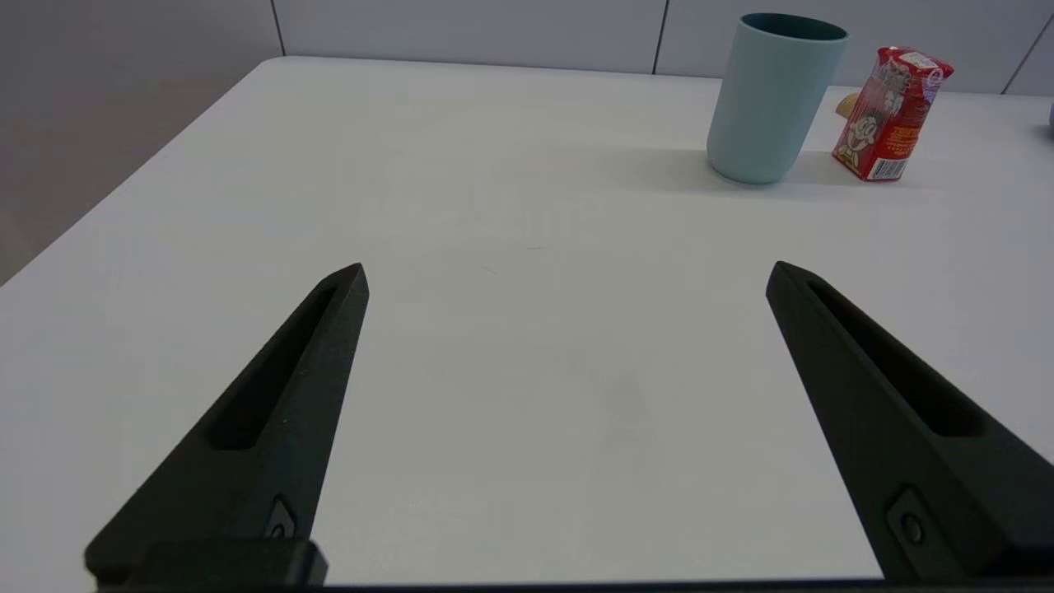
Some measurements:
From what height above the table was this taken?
185mm.

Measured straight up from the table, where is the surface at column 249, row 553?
125mm.

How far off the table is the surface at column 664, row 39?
37mm.

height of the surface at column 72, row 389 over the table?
0mm.

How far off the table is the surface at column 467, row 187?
0mm.

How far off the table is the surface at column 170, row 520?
122mm.

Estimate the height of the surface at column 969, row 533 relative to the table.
124mm.

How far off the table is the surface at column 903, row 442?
122mm.

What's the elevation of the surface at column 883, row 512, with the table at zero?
110mm.

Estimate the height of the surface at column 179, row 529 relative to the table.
122mm.

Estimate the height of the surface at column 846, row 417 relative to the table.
113mm.

